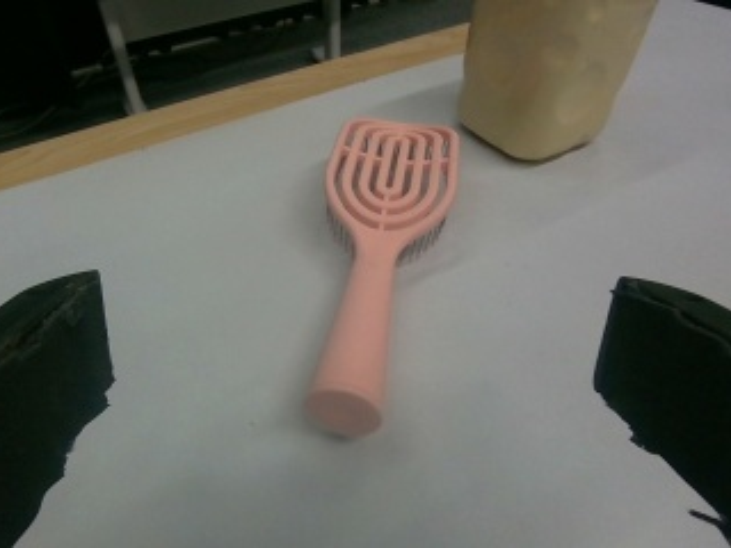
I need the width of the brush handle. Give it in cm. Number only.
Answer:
2.4
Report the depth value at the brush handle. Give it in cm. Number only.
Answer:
18.2
